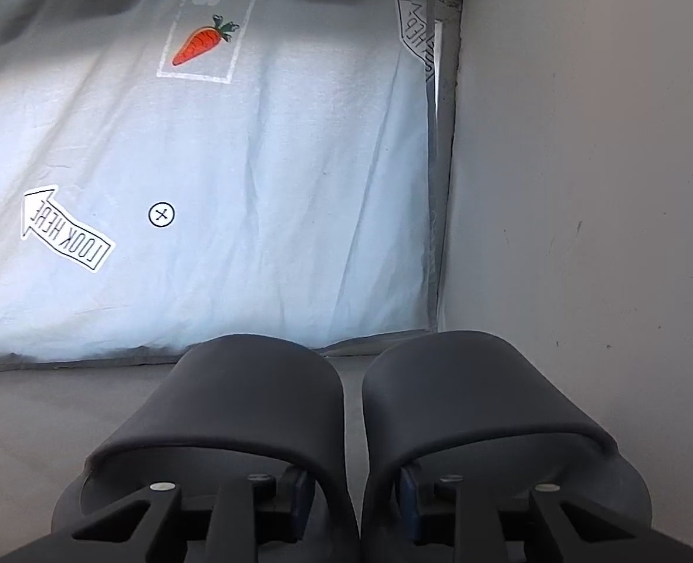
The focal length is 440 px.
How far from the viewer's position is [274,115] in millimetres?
456

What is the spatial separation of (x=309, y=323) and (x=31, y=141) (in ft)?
1.365

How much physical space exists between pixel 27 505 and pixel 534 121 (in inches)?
21.03

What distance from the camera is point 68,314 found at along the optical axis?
45.9 centimetres

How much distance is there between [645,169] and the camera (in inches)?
8.67

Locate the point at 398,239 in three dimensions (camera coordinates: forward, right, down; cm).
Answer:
(52.5, 6.1, -5.1)

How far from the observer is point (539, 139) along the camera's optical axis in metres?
0.338

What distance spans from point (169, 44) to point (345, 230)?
29.7cm

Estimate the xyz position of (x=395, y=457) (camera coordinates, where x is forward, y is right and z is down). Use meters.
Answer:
(0.103, 0.012, 0.044)

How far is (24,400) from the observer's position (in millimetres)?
399

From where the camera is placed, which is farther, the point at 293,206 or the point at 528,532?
the point at 293,206

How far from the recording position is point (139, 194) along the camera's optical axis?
0.437 metres

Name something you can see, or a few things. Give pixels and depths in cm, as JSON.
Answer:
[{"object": "pale wall", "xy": [649, 192], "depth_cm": 21.8}]

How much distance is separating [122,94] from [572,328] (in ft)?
1.594

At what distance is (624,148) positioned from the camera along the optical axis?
238mm

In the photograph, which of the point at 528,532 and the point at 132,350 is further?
the point at 132,350

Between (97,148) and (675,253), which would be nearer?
(675,253)

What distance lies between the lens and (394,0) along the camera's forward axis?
443mm
